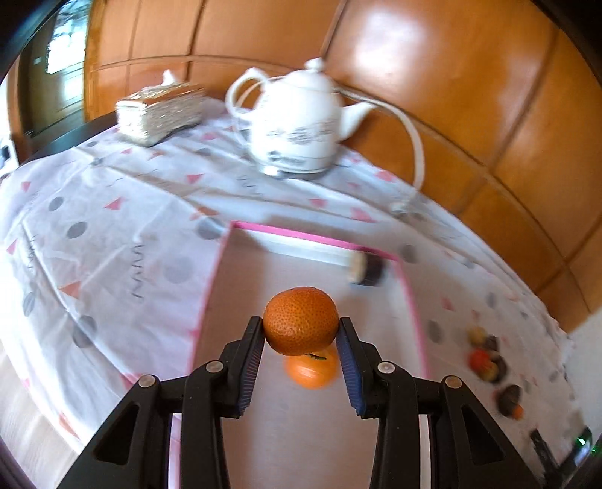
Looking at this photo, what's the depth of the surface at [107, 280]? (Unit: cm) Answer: 16.3
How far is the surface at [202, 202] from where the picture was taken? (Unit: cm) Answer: 25.3
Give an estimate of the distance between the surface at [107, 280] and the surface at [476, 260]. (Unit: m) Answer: 0.577
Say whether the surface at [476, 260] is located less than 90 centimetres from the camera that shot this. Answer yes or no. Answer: yes
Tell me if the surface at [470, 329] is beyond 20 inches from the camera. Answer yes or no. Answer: no
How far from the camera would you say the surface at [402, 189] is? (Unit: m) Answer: 0.406
